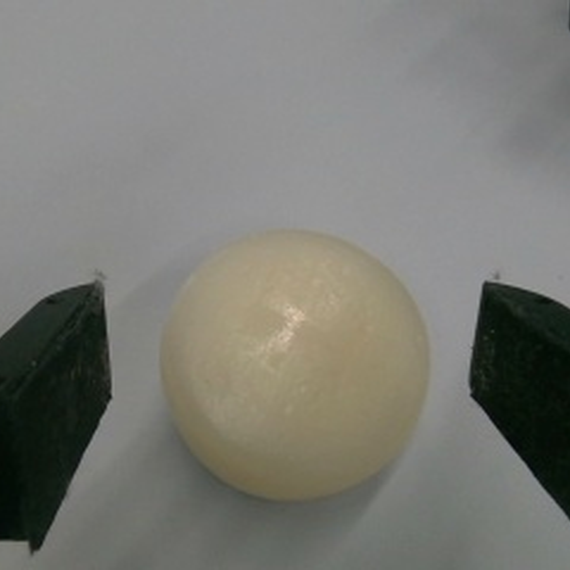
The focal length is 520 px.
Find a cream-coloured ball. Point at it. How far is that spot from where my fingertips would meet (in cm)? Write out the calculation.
Where the fingertips would meet: pixel (281, 319), depth ≈ 11.4 cm
Cream-coloured ball: pixel (295, 352), depth ≈ 11.8 cm
Ahead = object depth - fingertip depth = 11.8 - 11.4 = 0.4 cm
Right of the fingertips ≈ 0.4 cm
Down from the fingertips ≈ 0.8 cm
Straight-line distance = sqrt(ahead^2 + right^2 + down^2) = sqrt(0.4^2 + 0.4^2 + 0.8^2) = 1.0 cm
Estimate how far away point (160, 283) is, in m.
0.17
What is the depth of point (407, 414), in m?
0.12
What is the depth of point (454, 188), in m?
0.19
